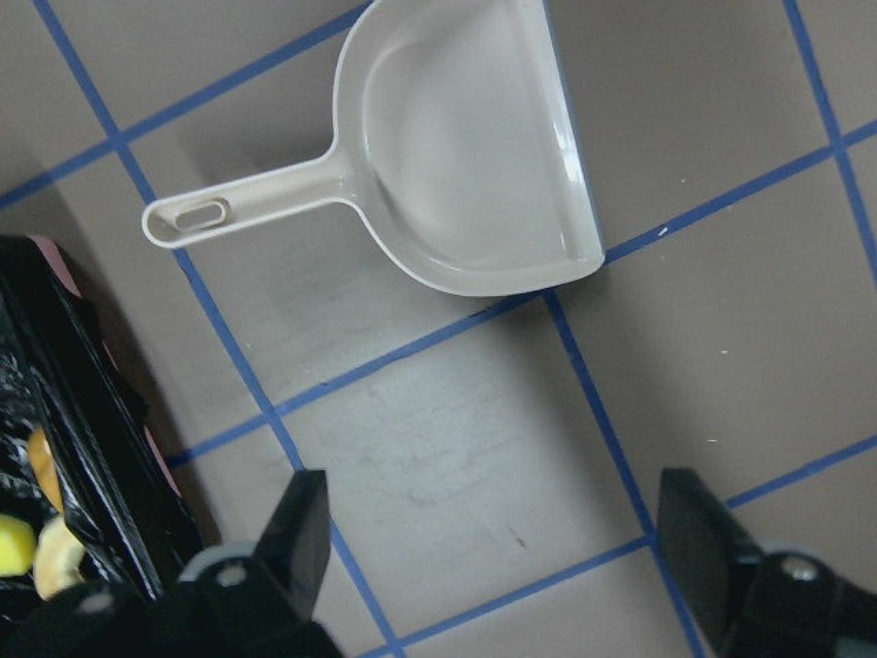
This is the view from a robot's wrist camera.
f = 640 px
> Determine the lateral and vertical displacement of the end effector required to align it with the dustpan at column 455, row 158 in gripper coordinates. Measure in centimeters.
The gripper should go 1.5 centimeters to the left and 9.6 centimeters up.
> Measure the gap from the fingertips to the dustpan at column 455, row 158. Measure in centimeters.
Estimated at 35.1 centimeters.
